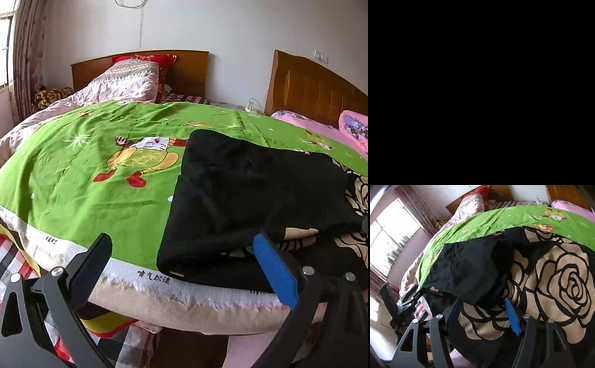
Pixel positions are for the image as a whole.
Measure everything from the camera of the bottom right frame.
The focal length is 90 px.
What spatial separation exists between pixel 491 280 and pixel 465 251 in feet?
0.376

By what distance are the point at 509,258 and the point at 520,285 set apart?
56 mm

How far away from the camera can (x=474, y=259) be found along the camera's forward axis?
177 mm

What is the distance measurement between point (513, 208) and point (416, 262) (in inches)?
37.80

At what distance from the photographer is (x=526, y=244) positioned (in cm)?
14.0

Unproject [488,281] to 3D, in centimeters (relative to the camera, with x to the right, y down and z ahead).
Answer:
(0.8, 0.5, 13.7)

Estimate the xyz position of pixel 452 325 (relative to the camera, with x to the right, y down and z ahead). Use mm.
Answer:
(-31, 46, 73)

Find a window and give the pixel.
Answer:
(391, 241)

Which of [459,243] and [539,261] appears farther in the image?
[459,243]

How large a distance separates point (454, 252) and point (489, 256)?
124 mm

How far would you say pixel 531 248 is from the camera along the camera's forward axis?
0.133 meters

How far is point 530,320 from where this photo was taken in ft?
0.208

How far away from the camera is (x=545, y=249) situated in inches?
4.61

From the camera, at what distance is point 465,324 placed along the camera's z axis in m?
0.119

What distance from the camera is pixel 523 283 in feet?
0.380

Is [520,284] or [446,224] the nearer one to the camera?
[520,284]

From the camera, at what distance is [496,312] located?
11.8 centimetres

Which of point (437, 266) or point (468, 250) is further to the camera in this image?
point (437, 266)
